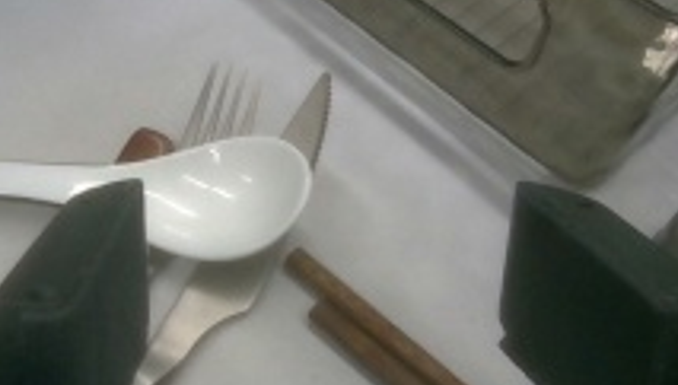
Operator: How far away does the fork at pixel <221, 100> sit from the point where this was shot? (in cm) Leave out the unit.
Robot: 24.8
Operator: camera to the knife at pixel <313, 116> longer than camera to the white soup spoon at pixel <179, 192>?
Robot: Yes
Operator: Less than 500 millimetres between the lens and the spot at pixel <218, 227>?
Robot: Yes
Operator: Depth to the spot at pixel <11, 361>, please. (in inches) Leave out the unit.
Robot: 2.6
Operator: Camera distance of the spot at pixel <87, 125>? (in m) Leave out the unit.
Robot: 0.240
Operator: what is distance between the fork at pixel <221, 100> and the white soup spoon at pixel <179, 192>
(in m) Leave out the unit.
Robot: 0.052
